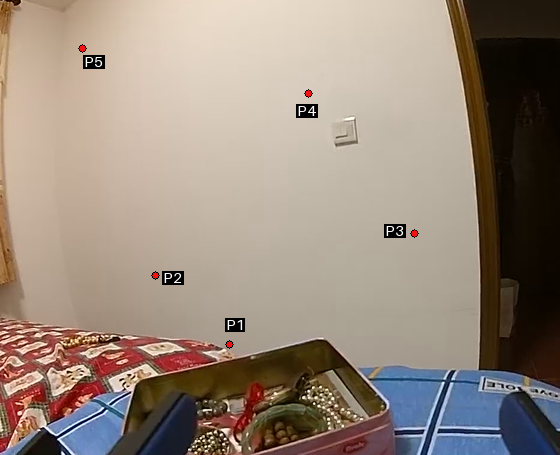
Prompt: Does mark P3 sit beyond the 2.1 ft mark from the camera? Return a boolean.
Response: True

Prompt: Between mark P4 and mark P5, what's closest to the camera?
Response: mark P4

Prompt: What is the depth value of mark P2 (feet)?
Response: 5.7

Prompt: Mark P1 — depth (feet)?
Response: 5.2

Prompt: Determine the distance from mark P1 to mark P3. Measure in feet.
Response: 3.1

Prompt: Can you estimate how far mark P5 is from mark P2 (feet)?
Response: 5.2

